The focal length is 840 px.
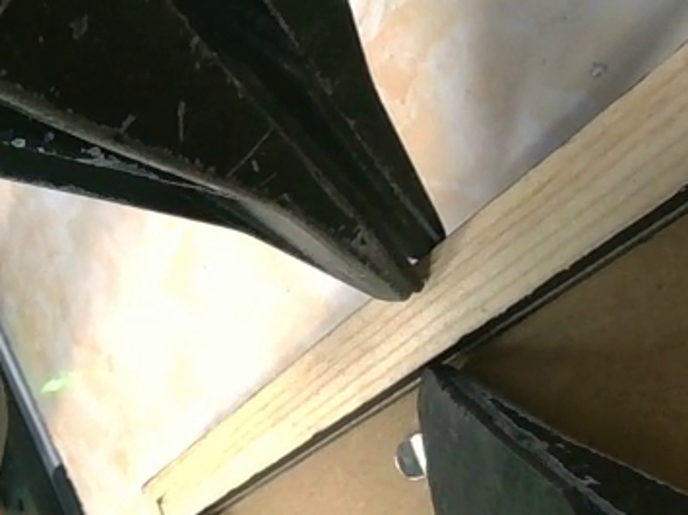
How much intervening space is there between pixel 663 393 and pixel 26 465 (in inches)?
10.95

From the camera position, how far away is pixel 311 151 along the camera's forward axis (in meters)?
0.107

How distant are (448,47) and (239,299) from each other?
0.294 feet

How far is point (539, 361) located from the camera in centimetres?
13.9

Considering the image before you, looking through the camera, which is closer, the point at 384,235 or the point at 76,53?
the point at 76,53

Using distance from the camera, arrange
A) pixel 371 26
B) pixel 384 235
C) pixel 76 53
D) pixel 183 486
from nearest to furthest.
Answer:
pixel 76 53 < pixel 384 235 < pixel 371 26 < pixel 183 486

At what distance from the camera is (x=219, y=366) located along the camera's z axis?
22.8 cm

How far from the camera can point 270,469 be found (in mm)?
190

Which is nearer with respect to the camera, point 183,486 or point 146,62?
point 146,62

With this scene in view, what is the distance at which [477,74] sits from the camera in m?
0.155

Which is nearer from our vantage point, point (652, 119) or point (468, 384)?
point (652, 119)

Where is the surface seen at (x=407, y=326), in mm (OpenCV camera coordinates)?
(10, 12, 146)

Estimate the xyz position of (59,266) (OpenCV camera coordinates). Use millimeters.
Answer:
(-107, 3, 302)

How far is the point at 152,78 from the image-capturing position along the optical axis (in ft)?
0.266

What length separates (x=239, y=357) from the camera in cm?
22.0

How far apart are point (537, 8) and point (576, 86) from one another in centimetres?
1.5

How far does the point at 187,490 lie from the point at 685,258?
137 millimetres

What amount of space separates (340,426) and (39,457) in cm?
21.3

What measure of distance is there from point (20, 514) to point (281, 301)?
0.202 meters

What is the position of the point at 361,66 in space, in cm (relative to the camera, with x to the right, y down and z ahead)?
(0.2, -2.4, 10.9)

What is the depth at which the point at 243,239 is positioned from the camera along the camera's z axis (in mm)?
213

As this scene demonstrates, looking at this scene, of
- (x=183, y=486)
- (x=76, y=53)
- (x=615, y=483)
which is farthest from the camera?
(x=183, y=486)

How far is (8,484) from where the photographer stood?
0.343 meters
